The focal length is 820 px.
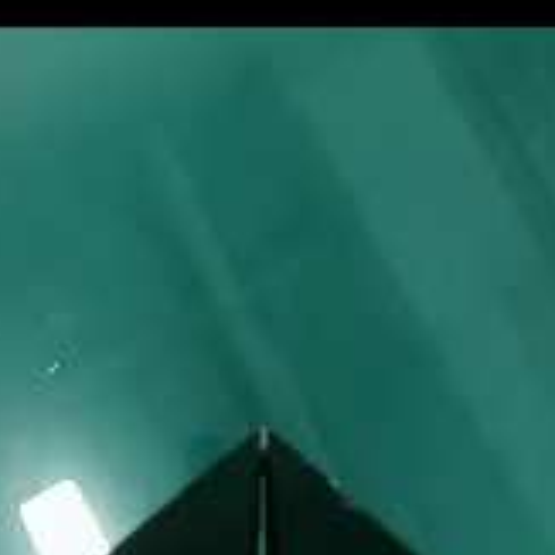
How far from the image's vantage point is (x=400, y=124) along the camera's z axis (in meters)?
0.500

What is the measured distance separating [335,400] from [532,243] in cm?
15.2

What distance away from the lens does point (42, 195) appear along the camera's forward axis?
47.0 cm

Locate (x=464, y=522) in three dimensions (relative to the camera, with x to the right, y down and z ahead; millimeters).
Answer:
(103, 135, 443)

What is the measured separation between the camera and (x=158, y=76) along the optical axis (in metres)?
0.492

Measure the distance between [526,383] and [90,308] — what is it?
9.85 inches

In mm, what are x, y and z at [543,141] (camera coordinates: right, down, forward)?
(162, -83, 505)

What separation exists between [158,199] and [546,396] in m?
0.249

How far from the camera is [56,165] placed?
47.5cm

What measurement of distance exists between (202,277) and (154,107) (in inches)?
4.19

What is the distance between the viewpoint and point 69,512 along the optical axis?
42.7 cm

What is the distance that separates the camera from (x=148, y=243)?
469 millimetres

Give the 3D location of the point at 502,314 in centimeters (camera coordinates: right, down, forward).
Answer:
(13.0, 2.2, 47.4)

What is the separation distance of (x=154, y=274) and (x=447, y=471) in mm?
198

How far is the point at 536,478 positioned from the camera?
45.2cm

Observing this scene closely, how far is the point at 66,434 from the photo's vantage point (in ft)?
1.432

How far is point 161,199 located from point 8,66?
12.0 centimetres

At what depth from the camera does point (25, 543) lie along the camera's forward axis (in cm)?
42.0
